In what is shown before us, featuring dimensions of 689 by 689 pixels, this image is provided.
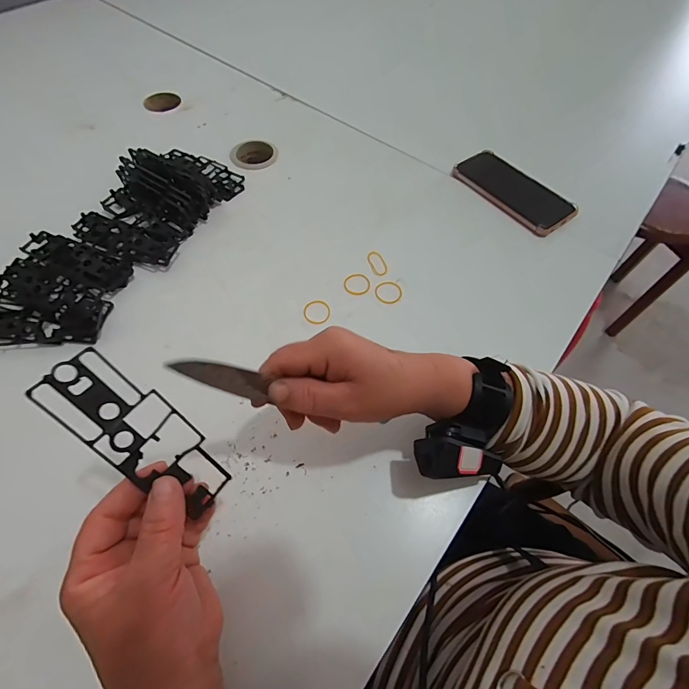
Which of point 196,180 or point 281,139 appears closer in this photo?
point 196,180

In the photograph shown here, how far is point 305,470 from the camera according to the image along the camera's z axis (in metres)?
0.32

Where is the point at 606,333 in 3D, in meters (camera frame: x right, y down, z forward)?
(0.959, -0.040, 1.331)

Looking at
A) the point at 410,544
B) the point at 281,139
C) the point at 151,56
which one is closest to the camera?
the point at 410,544

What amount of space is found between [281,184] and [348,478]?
40.2 centimetres

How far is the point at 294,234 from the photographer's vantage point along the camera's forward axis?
464 millimetres

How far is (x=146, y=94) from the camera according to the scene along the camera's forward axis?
61.1 centimetres

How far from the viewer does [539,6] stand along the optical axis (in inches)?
46.84

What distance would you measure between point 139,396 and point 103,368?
2.5cm

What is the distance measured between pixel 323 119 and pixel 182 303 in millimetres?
401

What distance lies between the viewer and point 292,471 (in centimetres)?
31.7

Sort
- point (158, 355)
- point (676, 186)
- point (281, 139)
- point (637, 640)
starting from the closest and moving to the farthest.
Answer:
point (637, 640) → point (158, 355) → point (281, 139) → point (676, 186)

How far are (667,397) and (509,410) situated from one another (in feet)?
4.81

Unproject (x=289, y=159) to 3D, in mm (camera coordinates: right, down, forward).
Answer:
(-80, -271, 532)

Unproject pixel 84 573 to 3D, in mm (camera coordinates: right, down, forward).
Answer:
(-138, 121, 194)

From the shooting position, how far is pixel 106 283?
15.58 inches

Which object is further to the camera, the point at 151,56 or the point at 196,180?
the point at 151,56

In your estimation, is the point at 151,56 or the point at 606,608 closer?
the point at 606,608

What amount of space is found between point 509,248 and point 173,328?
435 millimetres

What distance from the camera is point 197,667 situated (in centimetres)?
19.4

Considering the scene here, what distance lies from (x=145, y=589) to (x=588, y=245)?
556 millimetres

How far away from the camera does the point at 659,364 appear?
128.8cm

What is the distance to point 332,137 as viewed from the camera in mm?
563
